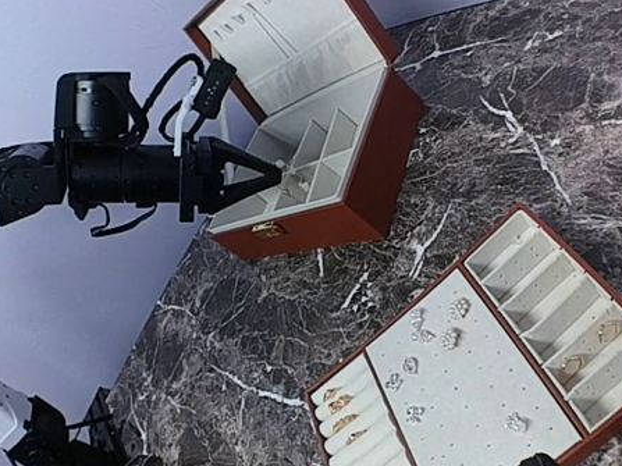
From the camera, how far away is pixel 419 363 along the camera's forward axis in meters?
0.29

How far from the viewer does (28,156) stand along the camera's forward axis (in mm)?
375

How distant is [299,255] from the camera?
1.651ft

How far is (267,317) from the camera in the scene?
485 millimetres

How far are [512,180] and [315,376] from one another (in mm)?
226

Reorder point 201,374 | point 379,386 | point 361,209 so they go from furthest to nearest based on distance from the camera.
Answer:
point 201,374
point 361,209
point 379,386

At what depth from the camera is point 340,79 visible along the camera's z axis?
1.724ft

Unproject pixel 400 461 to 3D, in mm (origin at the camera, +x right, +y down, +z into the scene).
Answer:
(52, 137, 261)

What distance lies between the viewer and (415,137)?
465 mm

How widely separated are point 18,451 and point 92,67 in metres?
0.57

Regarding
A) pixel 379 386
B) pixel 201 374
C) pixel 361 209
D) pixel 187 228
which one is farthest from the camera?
pixel 187 228

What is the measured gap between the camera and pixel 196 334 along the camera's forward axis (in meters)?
0.58

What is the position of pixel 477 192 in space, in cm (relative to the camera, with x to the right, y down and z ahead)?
(13.3, -3.3, 36.4)

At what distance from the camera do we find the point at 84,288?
2.347 feet

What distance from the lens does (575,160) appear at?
0.31 m

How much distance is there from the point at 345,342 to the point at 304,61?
32.9 cm

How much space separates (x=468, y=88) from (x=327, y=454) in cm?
36.0

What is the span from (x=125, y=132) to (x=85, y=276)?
15.29 inches

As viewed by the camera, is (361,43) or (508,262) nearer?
(508,262)

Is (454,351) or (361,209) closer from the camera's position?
(454,351)

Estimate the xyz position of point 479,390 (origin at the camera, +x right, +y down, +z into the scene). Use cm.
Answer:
(9.5, 8.9, 24.8)

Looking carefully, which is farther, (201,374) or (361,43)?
(201,374)

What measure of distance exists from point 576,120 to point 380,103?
0.18 meters
